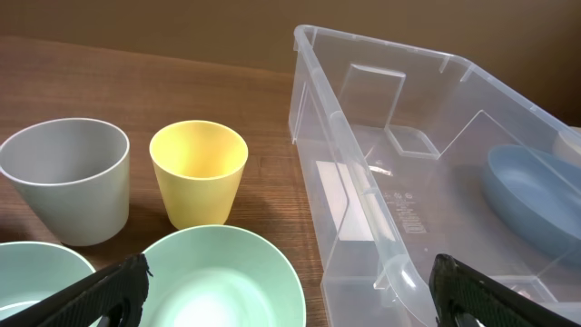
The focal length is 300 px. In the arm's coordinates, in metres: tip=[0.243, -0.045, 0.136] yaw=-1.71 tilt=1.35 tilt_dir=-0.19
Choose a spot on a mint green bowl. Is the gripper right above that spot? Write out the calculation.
Mint green bowl: at (218, 282)
Going straight down, the gripper lands: below the picture
Error right in the picture: about -0.029 m
Error up in the picture: about 0.075 m
Picture right, in the arm's axes = (cos(yaw), sin(yaw)) = (cos(-1.71), sin(-1.71)) = (-0.139, -0.990)
Picture up, in the arm's axes = (-sin(yaw), cos(yaw)) = (0.990, -0.139)
Move = error right * picture right + error up * picture up = -0.029 * (-0.139, -0.990) + 0.075 * (0.990, -0.139) = (0.078, 0.018) m
Target = tip + move = (0.243, -0.045) + (0.078, 0.018) = (0.321, -0.027) m
Distance to move = sqrt(0.078^2 + 0.018^2) = 0.080 m
Lined up (within 0.02 m)? 0.080 >= 0.02, so no
